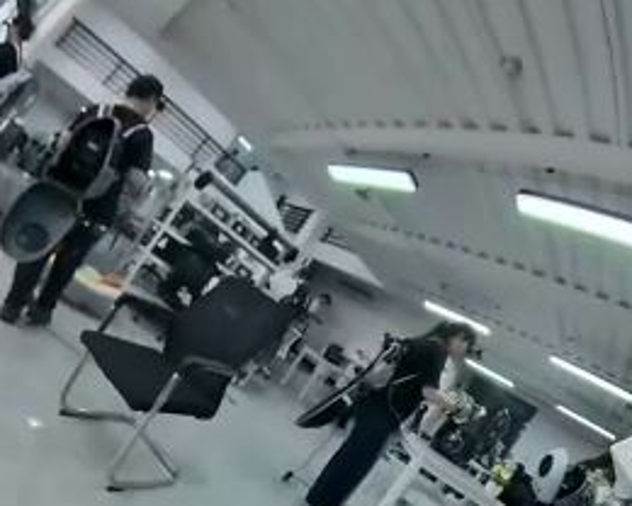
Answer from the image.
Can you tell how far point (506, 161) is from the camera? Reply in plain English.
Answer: Point (506, 161) lies at roughly 2.765 meters from the camera.
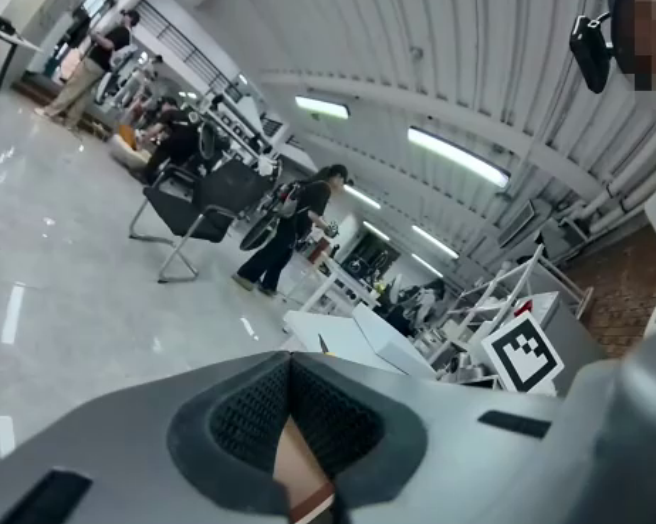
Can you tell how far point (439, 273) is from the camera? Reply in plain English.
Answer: Point (439, 273) lies at roughly 4.879 meters from the camera.
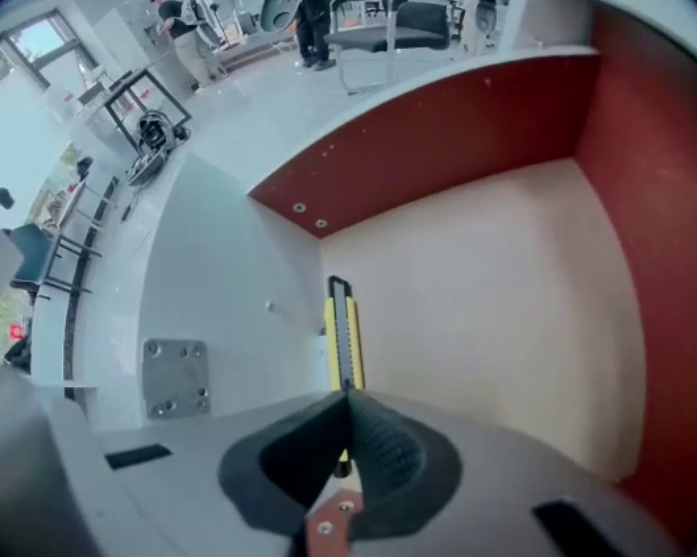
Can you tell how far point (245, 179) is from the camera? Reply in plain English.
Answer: Point (245, 179) lies at roughly 0.919 meters from the camera.
